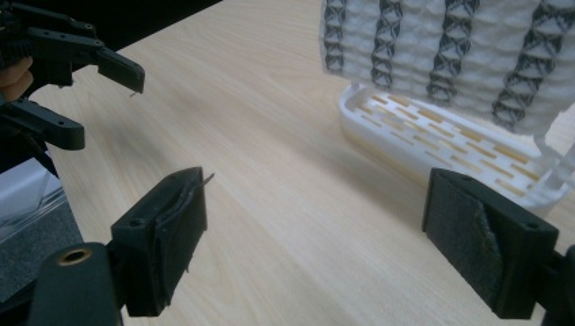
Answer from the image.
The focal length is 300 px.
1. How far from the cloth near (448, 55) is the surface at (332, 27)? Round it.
Close to 7 cm.
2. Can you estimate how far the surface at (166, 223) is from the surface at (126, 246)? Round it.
About 1 cm, straight-line.
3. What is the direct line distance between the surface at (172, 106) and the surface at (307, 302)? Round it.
Somewhere around 27 cm.
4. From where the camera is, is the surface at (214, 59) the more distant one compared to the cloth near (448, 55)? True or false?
true
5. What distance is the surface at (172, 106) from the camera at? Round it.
Roughly 34 cm.
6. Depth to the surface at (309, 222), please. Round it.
Looks like 21 cm.
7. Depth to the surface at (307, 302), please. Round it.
18 cm or so.
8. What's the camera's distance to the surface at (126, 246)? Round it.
The camera is 6 cm from the surface at (126, 246).
